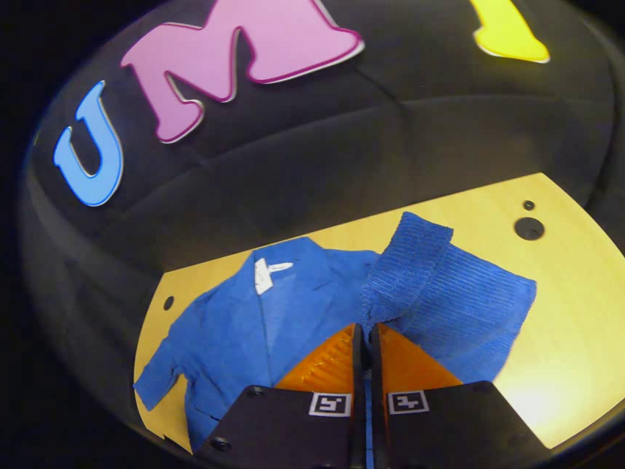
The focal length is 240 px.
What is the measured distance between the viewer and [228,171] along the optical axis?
375mm

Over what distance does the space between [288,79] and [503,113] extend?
332 mm

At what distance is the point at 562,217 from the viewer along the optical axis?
0.741ft

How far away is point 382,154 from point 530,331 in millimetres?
354

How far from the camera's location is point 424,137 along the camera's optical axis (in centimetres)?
29.8

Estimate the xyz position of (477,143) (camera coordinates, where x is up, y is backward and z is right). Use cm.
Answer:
(17.5, -28.8, 26.1)

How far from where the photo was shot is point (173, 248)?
1.881 feet

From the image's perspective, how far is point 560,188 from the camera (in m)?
0.26

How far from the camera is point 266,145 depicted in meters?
0.33

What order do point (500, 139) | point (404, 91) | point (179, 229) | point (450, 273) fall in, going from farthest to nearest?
point (179, 229) > point (500, 139) > point (404, 91) > point (450, 273)

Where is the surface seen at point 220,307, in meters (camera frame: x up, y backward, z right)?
(-0.162, -0.429, -0.192)

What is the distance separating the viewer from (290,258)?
1.443ft

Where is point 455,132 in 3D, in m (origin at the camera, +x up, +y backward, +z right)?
(0.183, -0.280, 0.210)

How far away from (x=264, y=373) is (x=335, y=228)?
0.33m

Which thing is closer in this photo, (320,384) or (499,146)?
(320,384)

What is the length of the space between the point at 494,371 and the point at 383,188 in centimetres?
35.5

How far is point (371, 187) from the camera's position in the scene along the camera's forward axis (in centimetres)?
38.9

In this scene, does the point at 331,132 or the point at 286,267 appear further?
the point at 286,267

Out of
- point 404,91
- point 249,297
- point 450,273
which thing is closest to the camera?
point 450,273

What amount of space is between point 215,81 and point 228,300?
0.43 m

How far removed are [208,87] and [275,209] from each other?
28.2 centimetres

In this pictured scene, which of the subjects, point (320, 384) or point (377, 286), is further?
point (377, 286)

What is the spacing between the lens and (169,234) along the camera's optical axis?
0.52 metres
